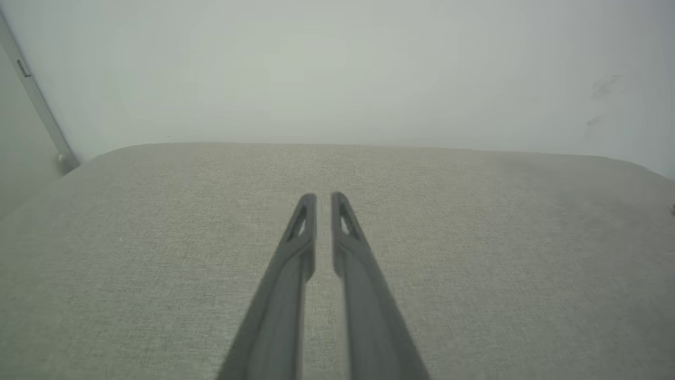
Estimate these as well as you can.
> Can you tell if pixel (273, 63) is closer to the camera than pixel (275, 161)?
Nope.
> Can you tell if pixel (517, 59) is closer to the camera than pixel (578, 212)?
Nope.
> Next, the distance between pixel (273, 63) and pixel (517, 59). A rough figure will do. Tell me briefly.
approx 56 cm
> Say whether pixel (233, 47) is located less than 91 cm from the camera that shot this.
Yep.
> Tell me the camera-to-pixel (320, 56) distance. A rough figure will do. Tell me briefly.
57 cm or so.
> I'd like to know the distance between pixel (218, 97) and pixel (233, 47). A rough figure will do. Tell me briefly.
Approximately 12 cm.
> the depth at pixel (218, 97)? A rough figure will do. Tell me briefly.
Roughly 61 cm from the viewpoint.
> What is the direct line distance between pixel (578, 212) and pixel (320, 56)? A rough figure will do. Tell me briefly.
Approximately 53 cm.
